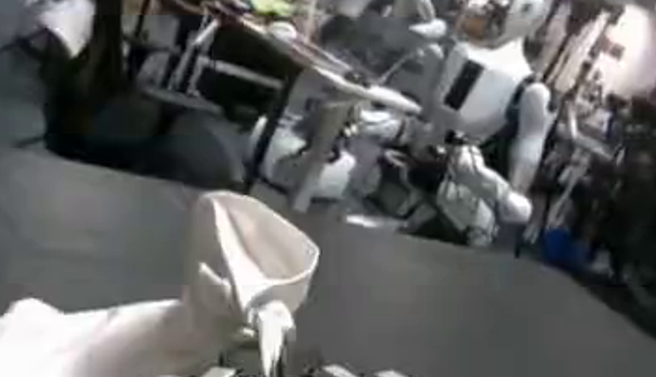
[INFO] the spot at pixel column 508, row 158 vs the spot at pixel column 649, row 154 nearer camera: The spot at pixel column 508, row 158
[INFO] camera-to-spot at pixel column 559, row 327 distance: 0.71 m
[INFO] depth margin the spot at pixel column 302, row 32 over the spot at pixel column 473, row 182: 0.48 m
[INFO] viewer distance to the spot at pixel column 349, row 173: 3.24 m
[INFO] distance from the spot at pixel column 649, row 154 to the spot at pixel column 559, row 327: 3.17 m
